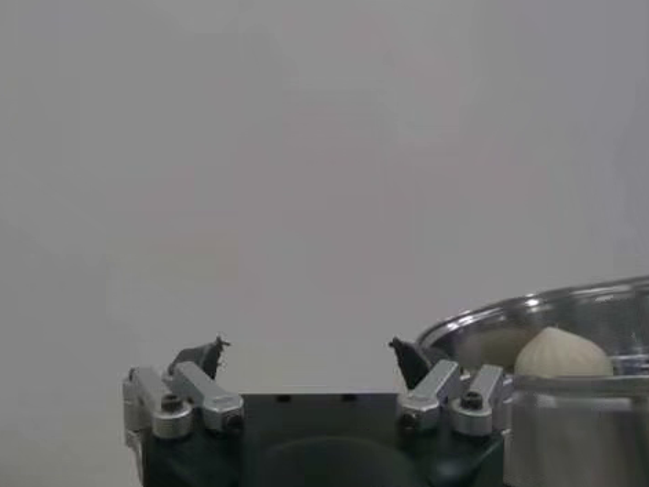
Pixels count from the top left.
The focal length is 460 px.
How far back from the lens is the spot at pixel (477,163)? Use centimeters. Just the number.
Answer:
66.9
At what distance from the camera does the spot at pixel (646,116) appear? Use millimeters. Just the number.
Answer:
721
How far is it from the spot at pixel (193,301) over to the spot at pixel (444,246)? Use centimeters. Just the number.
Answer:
35.6
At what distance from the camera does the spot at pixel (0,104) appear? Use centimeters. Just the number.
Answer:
53.8
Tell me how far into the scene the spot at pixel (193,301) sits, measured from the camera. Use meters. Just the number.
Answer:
0.593
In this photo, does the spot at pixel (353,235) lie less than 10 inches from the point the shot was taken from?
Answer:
no
